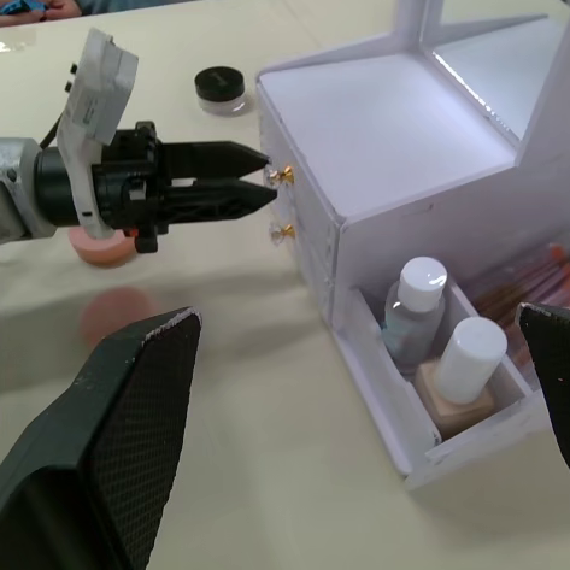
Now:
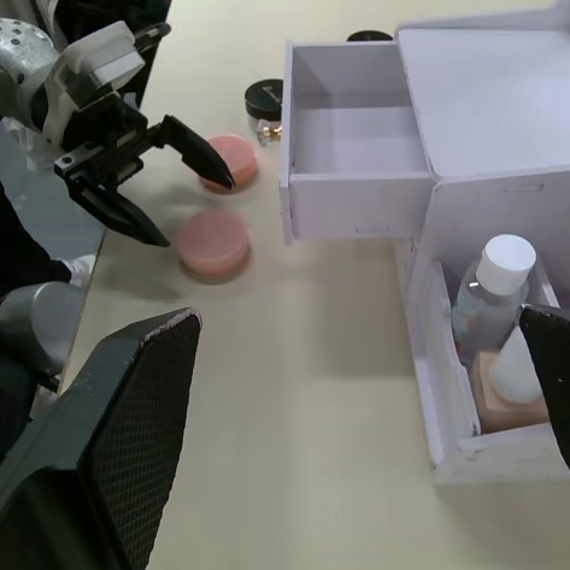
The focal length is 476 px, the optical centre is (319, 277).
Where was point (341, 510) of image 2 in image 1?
[333, 549]
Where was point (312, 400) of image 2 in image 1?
[273, 452]
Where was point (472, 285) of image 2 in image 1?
[395, 305]
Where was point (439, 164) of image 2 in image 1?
[339, 205]
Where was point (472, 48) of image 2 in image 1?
[332, 83]
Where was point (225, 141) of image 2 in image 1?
hidden
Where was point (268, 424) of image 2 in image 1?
[237, 491]
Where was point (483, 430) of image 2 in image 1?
[443, 437]
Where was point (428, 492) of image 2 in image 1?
[404, 502]
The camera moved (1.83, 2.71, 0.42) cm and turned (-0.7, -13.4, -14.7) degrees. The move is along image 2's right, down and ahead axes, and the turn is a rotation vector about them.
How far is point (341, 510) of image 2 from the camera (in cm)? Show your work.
Match in image 1: (333, 549)
Lens distortion: small
Corrected for the turn = (333, 549) rotated by (0.7, 13.4, 14.7) degrees = (375, 555)
Parallax in y = 555 - 510 = 45 px
Pixels from centre = 555 - 277 = 278 px
Depth = (focal length × move down - pixels from centre × move ahead) / parallax = (476 × 2.71 - 278 × 0.42) / 45 = (1289.96 - 116.76) / 45 = 1173.2 / 45 = 26.1 cm
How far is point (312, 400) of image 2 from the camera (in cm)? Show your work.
Match in image 1: (273, 452)
Lens distortion: small
Corrected for the turn = (273, 452) rotated by (0.7, 13.4, 14.7) degrees = (342, 441)
Parallax in y = 441 - 400 = 41 px
Pixels from centre = 441 - 277 = 164 px
Depth = (focal length × move down - pixels from centre × move ahead) / parallax = (476 × 2.71 - 164 × 0.42) / 41 = (1289.96 - 68.88) / 41 = 1221.08 / 41 = 29.8 cm
